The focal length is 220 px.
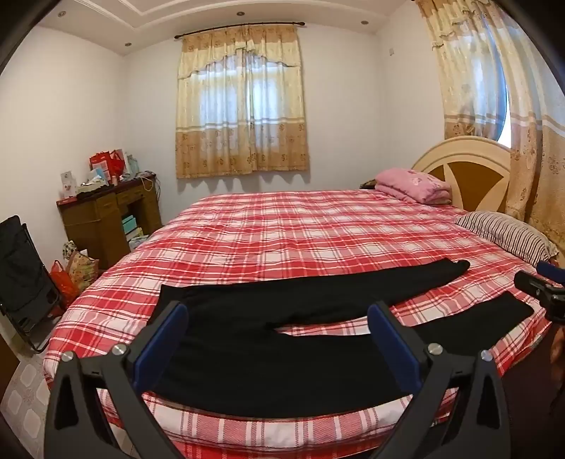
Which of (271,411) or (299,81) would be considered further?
(299,81)

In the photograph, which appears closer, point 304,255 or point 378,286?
point 378,286

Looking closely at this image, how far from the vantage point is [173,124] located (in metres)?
2.078

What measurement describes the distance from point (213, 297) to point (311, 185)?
219.7 centimetres

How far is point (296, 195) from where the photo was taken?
147.2 cm

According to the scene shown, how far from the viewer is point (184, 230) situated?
83.0 centimetres

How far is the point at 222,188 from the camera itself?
2408mm

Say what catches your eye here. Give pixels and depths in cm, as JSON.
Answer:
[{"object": "bed", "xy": [282, 226], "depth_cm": 90.1}, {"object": "cluttered wooden desk", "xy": [105, 219], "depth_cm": 140.2}]

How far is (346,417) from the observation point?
219 mm

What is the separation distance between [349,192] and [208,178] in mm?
1614

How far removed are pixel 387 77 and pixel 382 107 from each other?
0.408 metres

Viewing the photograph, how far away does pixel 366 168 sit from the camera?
2.342 metres

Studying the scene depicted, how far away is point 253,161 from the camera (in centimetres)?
219.0

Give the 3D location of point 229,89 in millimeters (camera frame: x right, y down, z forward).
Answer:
(-514, -1675, 1932)

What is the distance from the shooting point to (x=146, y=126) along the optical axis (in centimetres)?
204.6

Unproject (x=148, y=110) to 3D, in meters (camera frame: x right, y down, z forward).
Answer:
(-1.576, -1.612, 1.969)

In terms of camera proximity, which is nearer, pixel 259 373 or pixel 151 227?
pixel 259 373

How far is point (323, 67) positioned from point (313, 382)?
2.799 meters
